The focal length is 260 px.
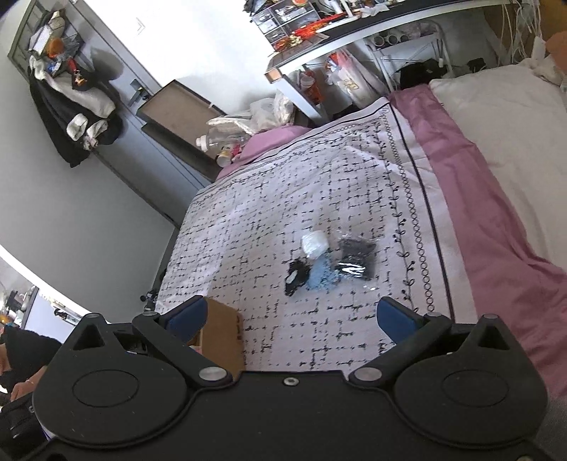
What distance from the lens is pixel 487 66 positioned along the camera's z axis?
2.317 ft

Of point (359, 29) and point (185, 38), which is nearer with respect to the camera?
point (359, 29)

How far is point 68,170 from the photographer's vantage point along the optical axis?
119.4cm

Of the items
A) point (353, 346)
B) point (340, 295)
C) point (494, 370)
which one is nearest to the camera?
point (494, 370)

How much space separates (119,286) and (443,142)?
1.761 meters

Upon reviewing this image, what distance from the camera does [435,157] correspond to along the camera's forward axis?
44.1cm

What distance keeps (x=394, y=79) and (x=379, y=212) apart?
0.842 meters

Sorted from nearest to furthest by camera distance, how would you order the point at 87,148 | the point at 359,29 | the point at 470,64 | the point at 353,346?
the point at 353,346, the point at 359,29, the point at 470,64, the point at 87,148

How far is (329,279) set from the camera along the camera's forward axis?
400 millimetres

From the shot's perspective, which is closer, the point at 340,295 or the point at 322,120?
the point at 340,295

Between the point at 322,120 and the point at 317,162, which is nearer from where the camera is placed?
the point at 317,162

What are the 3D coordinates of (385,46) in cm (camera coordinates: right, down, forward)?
(35.1, -69.7, 75.7)

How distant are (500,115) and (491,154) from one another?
0.141 meters

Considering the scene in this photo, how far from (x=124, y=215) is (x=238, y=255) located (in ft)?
4.614

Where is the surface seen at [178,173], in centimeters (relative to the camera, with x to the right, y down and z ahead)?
(-72.1, -38.5, 155.2)

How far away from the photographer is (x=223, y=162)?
1055mm

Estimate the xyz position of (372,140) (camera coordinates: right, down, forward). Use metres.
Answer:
(0.191, -0.221, 0.577)

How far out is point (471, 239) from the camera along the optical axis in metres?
0.314

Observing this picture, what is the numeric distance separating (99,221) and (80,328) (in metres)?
1.750

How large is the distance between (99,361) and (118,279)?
172.9 centimetres

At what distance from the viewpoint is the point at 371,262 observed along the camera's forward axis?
407mm

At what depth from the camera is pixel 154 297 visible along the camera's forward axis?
1.439 metres

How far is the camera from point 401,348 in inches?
2.62
